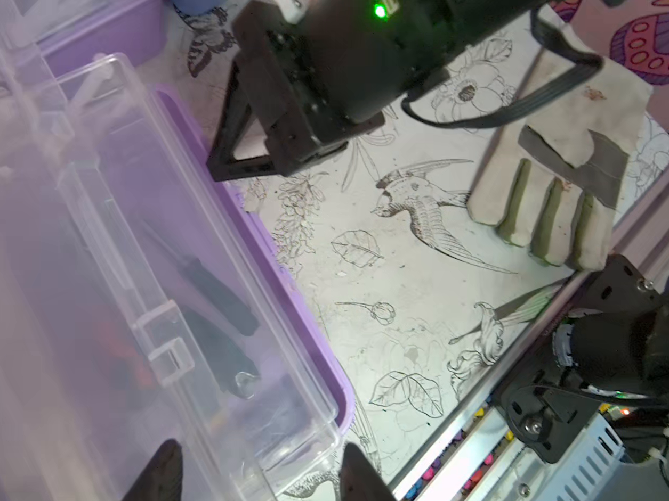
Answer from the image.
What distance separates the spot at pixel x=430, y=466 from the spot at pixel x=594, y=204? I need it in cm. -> I get 30.4 centimeters.
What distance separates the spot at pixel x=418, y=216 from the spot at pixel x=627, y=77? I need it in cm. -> I get 31.6 centimeters.
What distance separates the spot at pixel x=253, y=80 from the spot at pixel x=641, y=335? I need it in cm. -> I get 33.7 centimeters.
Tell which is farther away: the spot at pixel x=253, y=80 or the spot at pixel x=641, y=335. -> The spot at pixel x=641, y=335 is the farther one.
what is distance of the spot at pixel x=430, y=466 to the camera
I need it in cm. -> 32.5 centimeters from the camera.
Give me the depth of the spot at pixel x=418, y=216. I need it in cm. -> Close to 37.9 centimeters.
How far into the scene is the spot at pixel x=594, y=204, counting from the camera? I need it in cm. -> I'd estimate 43.5 centimeters.
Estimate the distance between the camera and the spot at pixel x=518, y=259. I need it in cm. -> I'd estimate 40.4 centimeters.
